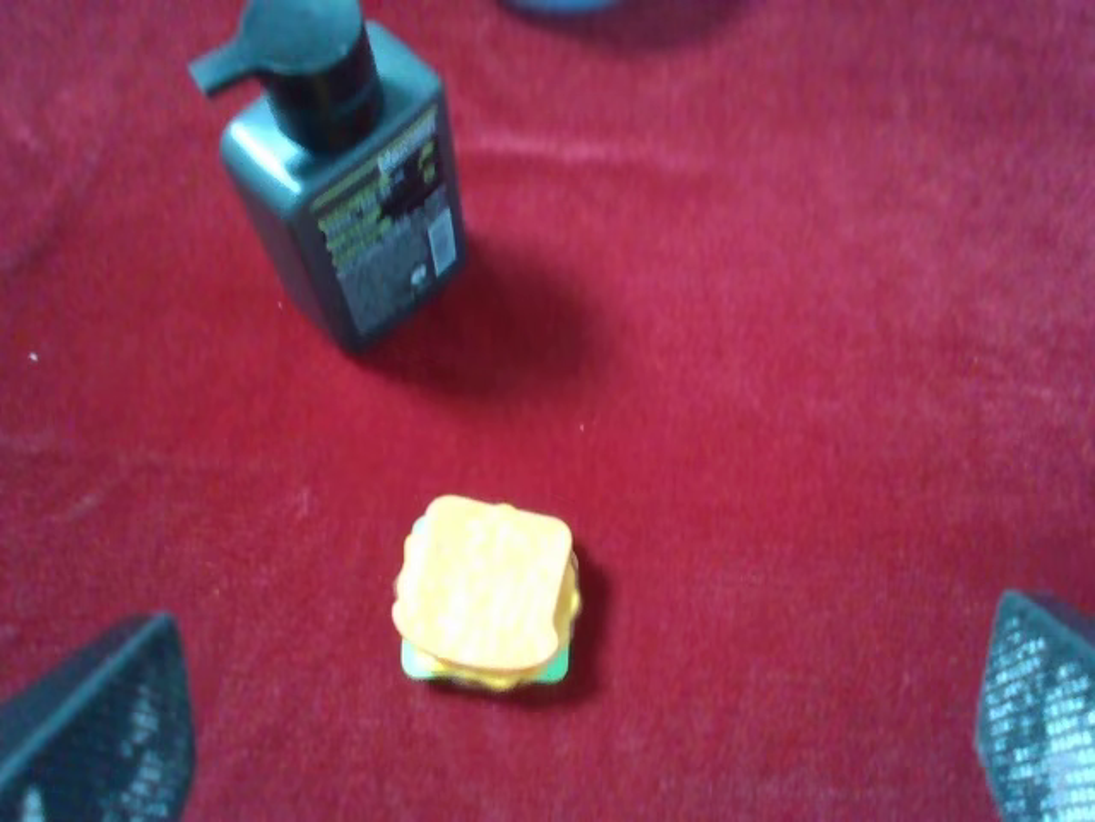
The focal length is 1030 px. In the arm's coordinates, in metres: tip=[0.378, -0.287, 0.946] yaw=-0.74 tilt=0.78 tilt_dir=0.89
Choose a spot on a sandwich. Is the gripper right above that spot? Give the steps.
Sandwich: pixel (488, 600)
Where the gripper would land: (599, 780)
Gap right in the picture ≈ -0.032 m
Gap up in the picture ≈ 0.050 m
Picture right, in the arm's axes = (cos(yaw), sin(yaw)) = (cos(-0.74), sin(-0.74)) = (0.738, -0.674)
Picture up, in the arm's axes = (-sin(yaw), cos(yaw)) = (0.674, 0.738)
Move = gap right × picture right + gap up × picture up = -0.032 × (0.738, -0.674) + 0.050 × (0.674, 0.738) = (0.010, 0.058) m
New position = tip + move = (0.378, -0.287) + (0.010, 0.058) = (0.388, -0.229) m
Distance to move = √(0.010² + 0.058²) = 0.059 m
Lined up (within 0.02 m)? 0.059 ≥ 0.02, so no
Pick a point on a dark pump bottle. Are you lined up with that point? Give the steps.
Dark pump bottle: pixel (339, 158)
Where the gripper would land: (599, 780)
Gap right in the picture ≈ -0.068 m
Gap up in the picture ≈ 0.161 m
Picture right, in the arm's axes = (cos(yaw), sin(yaw)) = (cos(-0.74), sin(-0.74)) = (0.738, -0.674)
Picture up, in the arm's axes = (-sin(yaw), cos(yaw)) = (0.674, 0.738)
Move = gap right × picture right + gap up × picture up = -0.068 × (0.738, -0.674) + 0.161 × (0.674, 0.738) = (0.058, 0.165) m
New position = tip + move = (0.378, -0.287) + (0.058, 0.165) = (0.436, -0.122) m
Distance to move = √(0.058² + 0.165²) = 0.175 m
Lined up (within 0.02 m)? 0.175 ≥ 0.02, so no
